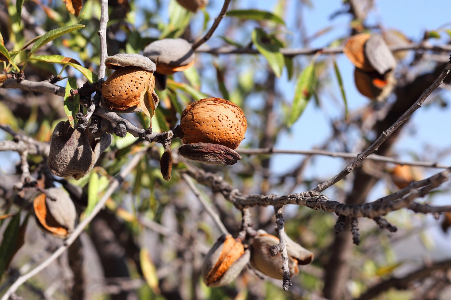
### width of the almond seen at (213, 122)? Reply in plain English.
The physical width of the almond seen at (213, 122) comes out to 0.02 meters.

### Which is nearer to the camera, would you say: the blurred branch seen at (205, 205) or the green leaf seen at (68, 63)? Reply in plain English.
Between the blurred branch seen at (205, 205) and the green leaf seen at (68, 63), the one closer to the camera is the green leaf.

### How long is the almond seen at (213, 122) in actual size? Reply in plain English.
The longest measurement of the almond seen at (213, 122) is around 0.03 meters.

